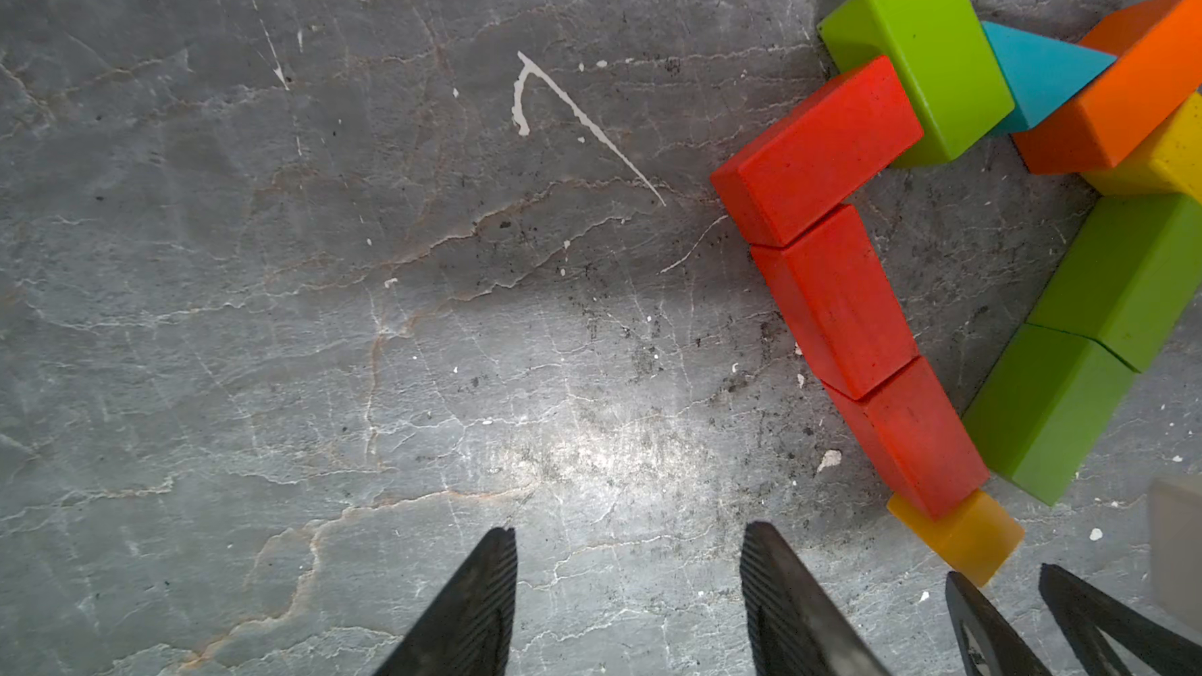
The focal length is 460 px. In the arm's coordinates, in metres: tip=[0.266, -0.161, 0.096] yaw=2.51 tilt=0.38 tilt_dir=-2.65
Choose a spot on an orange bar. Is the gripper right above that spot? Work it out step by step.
Orange bar: pixel (1132, 81)
Spot straight below the gripper: (593, 413)
Error right in the picture ~ 0.187 m
Error up in the picture ~ 0.113 m
Picture right, in the arm's axes = (cos(yaw), sin(yaw)) = (cos(2.51), sin(2.51)) = (-0.807, 0.590)
Picture up, in the arm's axes = (-sin(yaw), cos(yaw)) = (-0.590, -0.807)
Move = error right * picture right + error up * picture up = 0.187 * (-0.807, 0.590) + 0.113 * (-0.590, -0.807) = (-0.218, 0.019) m
New position = tip + move = (0.266, -0.161) + (-0.218, 0.019) = (0.048, -0.142) m
Length of the move = sqrt((-0.218)**2 + 0.019**2) = 0.219 m
Lined up (within 0.02 m)? 0.219 >= 0.02, so no
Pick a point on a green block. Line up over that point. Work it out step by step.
Green block: pixel (922, 46)
Spot straight below the gripper: (593, 413)
Error right in the picture ~ 0.103 m
Error up in the picture ~ 0.120 m
Picture right, in the arm's axes = (cos(yaw), sin(yaw)) = (cos(2.51), sin(2.51)) = (-0.807, 0.590)
Picture up, in the arm's axes = (-sin(yaw), cos(yaw)) = (-0.590, -0.807)
Move = error right * picture right + error up * picture up = 0.103 * (-0.807, 0.590) + 0.120 * (-0.590, -0.807) = (-0.154, -0.036) m
New position = tip + move = (0.266, -0.161) + (-0.154, -0.036) = (0.112, -0.197) m
Length of the move = sqrt((-0.154)**2 + (-0.036)**2) = 0.158 m
Already lined up (within 0.02 m)? 0.158 >= 0.02, so no
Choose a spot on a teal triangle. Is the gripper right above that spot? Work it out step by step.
Teal triangle: pixel (1036, 73)
Spot straight below the gripper: (593, 413)
Error right in the picture ~ 0.147 m
Error up in the picture ~ 0.114 m
Picture right, in the arm's axes = (cos(yaw), sin(yaw)) = (cos(2.51), sin(2.51)) = (-0.807, 0.590)
Picture up, in the arm's axes = (-sin(yaw), cos(yaw)) = (-0.590, -0.807)
Move = error right * picture right + error up * picture up = 0.147 * (-0.807, 0.590) + 0.114 * (-0.590, -0.807) = (-0.186, -0.005) m
New position = tip + move = (0.266, -0.161) + (-0.186, -0.005) = (0.080, -0.166) m
Length of the move = sqrt((-0.186)**2 + (-0.005)**2) = 0.186 m
Lined up (within 0.02 m)? 0.186 >= 0.02, so no
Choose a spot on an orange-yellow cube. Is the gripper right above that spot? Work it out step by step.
Orange-yellow cube: pixel (965, 533)
Spot straight below the gripper: (593, 413)
Error right in the picture ~ 0.141 m
Error up in the picture ~ -0.044 m
Picture right, in the arm's axes = (cos(yaw), sin(yaw)) = (cos(2.51), sin(2.51)) = (-0.807, 0.590)
Picture up, in the arm's axes = (-sin(yaw), cos(yaw)) = (-0.590, -0.807)
Move = error right * picture right + error up * picture up = 0.141 * (-0.807, 0.590) + (-0.044) * (-0.590, -0.807) = (-0.088, 0.119) m
New position = tip + move = (0.266, -0.161) + (-0.088, 0.119) = (0.178, -0.042) m
Length of the move = sqrt((-0.088)**2 + 0.119**2) = 0.148 m
Lined up (within 0.02 m)? 0.148 >= 0.02, so no
